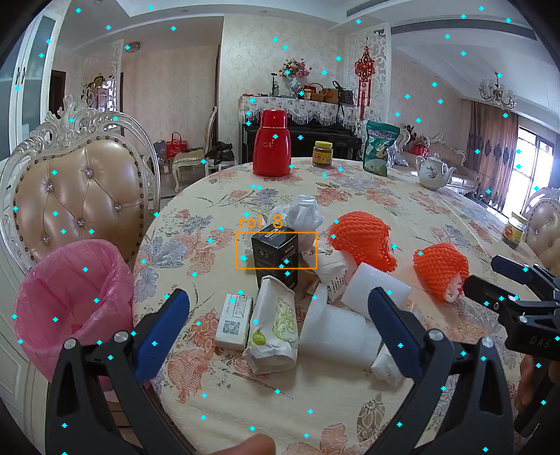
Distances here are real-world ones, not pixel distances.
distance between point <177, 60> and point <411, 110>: 4.45 metres
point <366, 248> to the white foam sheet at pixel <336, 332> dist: 0.12 metres
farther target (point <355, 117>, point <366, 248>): Point <355, 117>
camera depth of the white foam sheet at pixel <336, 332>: 0.18 metres
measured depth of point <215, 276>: 0.30 metres
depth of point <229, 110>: 2.38 metres
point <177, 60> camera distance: 2.62 metres
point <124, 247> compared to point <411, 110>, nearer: Point <124, 247>
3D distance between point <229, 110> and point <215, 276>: 2.67 metres
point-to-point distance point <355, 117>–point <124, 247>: 2.96 metres
